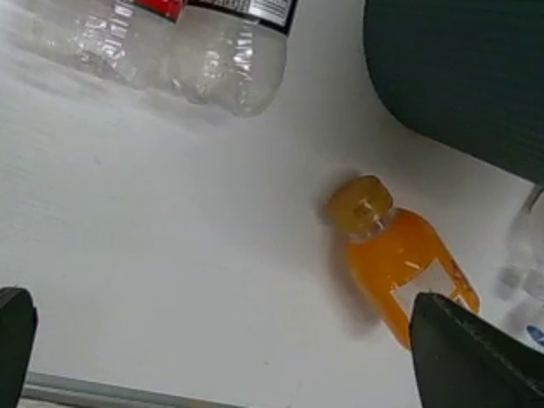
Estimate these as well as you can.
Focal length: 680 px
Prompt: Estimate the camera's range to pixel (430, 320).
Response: 136 millimeters.

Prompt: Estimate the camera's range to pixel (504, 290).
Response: 579 millimeters.

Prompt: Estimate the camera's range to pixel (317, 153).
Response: 446 millimeters.

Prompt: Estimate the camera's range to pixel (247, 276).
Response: 448 millimeters.

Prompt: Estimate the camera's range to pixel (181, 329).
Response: 436 millimeters.

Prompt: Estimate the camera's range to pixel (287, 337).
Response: 480 millimeters.

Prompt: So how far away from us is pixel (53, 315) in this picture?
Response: 391 millimeters.

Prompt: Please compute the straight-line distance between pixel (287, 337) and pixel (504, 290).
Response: 210 millimeters.

